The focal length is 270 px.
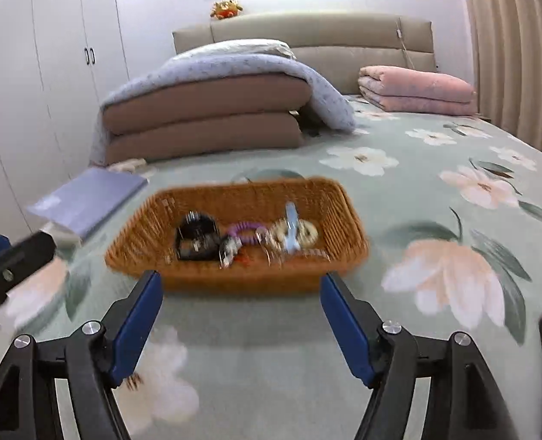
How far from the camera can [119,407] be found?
16.7cm

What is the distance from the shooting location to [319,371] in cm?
20.5

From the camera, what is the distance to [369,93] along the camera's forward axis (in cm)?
130.5

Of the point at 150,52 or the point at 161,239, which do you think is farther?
the point at 150,52

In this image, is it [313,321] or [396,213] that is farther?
[396,213]

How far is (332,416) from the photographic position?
0.166 meters

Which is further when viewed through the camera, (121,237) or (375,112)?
(375,112)

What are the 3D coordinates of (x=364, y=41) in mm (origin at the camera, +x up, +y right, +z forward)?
(1172, 666, 1396)

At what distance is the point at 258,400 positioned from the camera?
0.185 metres

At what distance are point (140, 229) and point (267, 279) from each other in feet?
0.647

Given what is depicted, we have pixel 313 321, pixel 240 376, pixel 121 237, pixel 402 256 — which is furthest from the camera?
pixel 402 256

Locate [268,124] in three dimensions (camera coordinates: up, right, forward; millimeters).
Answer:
(263, -4, 697)

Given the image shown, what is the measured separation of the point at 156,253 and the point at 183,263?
7.2cm

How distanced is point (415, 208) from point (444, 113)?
3.527 ft

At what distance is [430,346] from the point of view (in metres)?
0.071

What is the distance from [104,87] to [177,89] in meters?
1.316

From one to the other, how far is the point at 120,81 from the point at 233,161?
169.4cm

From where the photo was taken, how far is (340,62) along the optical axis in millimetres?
1464

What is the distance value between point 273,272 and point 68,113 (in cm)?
160.4

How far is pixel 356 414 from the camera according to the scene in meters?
0.163

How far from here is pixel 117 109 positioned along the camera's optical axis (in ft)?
2.100

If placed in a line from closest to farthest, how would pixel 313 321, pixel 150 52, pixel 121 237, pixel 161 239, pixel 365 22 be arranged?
pixel 313 321
pixel 121 237
pixel 161 239
pixel 365 22
pixel 150 52

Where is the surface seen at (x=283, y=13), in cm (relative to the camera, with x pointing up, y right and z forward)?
(136.2, 12.7, 135.8)
